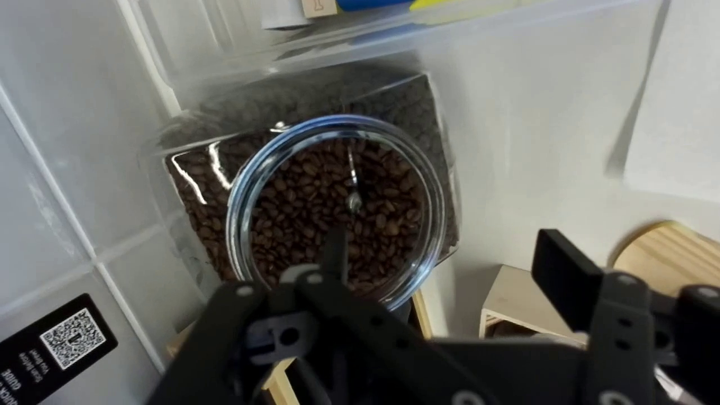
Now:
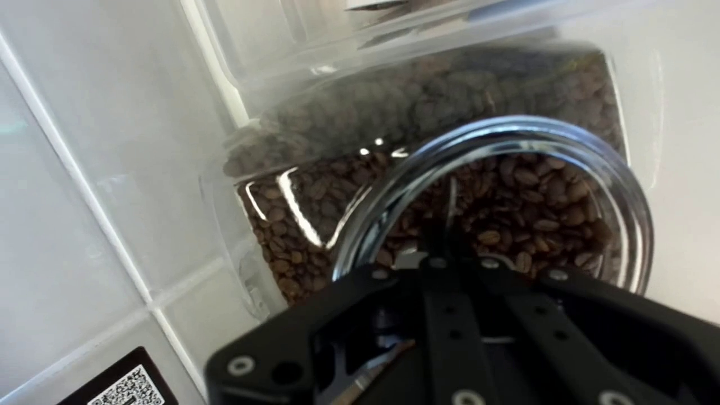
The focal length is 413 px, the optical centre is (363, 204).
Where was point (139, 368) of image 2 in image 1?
[84, 310]
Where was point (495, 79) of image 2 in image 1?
[347, 90]
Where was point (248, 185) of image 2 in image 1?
[174, 157]
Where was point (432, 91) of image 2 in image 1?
[306, 96]
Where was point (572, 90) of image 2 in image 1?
[399, 100]
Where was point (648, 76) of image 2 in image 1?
[474, 92]
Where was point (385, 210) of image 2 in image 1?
[262, 170]
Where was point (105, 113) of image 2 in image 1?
[59, 102]
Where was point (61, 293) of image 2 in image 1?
[20, 245]
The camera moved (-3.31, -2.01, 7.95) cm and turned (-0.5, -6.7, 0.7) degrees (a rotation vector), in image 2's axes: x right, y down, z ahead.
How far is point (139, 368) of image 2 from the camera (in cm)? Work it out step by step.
In image 1: (84, 310)
Lens distortion: small
Corrected for the turn = (84, 310) rotated by (0.5, 6.7, -0.7) degrees = (151, 302)
Parallax in y = 302 - 368 = -66 px
Pixels from centre = 302 - 204 = 98 px
Depth = (focal length * move down - pixels from centre * move ahead) / parallax = (413 * (-2.01) - 98 * 7.95) / (-66) = (-830.13 - 779.1) / (-66) = -1609.23 / (-66) = 24.4 cm
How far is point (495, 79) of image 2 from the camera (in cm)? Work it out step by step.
In image 1: (347, 90)
Lens distortion: small
Corrected for the turn = (347, 90) rotated by (0.5, 6.7, -0.7) degrees = (394, 86)
Parallax in x = 394 - 495 = -101 px
Pixels from centre = 394 - 363 = 31 px
Depth = (focal length * move right - pixels from centre * move ahead) / parallax = (413 * (-3.31) - 31 * 7.95) / (-101) = (-1367.03 - 246.45) / (-101) = -1613.48 / (-101) = 16.0 cm
